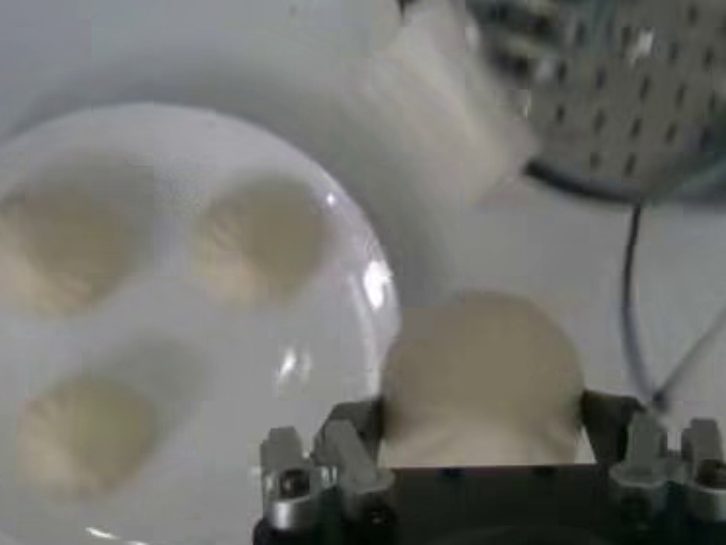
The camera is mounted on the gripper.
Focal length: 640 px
If I'm looking through this camera, how far away is the cream baozi seen at <483, 376>?
Answer:
about 22.4 cm
If I'm looking through this camera, how far away is the surface at <390, 534>?
Answer:
about 14.3 cm
If I'm looking through this camera, how far away is the surface at <407, 176>?
Answer:
about 47.0 cm
If I'm looking through this camera, how far away is the surface at <170, 337>?
Answer:
about 45.5 cm
If I'm looking through this camera, how far away is the surface at <45, 254>?
Answer:
about 42.8 cm
If I'm looking through this camera, how far away is the surface at <121, 111>?
Answer:
about 41.4 cm
Depth of the surface at <306, 403> from the viewer?
Answer:
about 47.2 cm
How far is the surface at <135, 189> from where the picture was taken?
Answer:
about 43.4 cm
